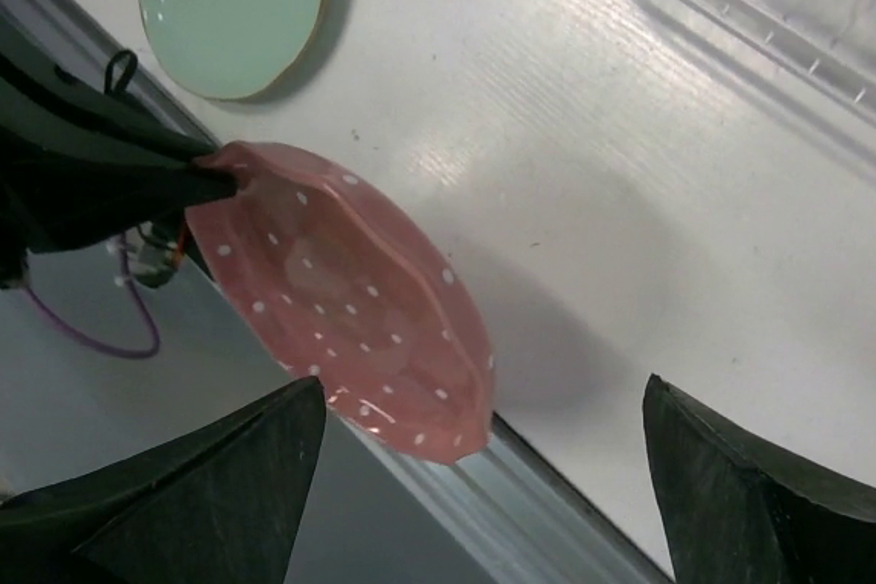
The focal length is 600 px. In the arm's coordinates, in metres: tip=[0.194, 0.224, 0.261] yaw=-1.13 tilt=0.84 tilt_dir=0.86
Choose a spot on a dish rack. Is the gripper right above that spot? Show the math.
Dish rack: pixel (873, 26)
Going straight down, the gripper lands at: (665, 297)
Offset right in the image ≈ 0.103 m
Offset up in the image ≈ 0.146 m
Image right, in the arm's axes = (cos(yaw), sin(yaw)) = (cos(-1.13), sin(-1.13)) = (0.427, -0.904)
Image up, in the arm's axes = (-sin(yaw), cos(yaw)) = (0.904, 0.427)
Move = offset right · image right + offset up · image up = 0.103 · (0.427, -0.904) + 0.146 · (0.904, 0.427) = (0.176, -0.031) m
Goal = tip + move = (0.194, 0.224) + (0.176, -0.031) = (0.370, 0.193) m
Length of the move = √(0.176² + (-0.031)²) = 0.179 m
Lined up (within 0.02 m)? 0.179 ≥ 0.02, so no
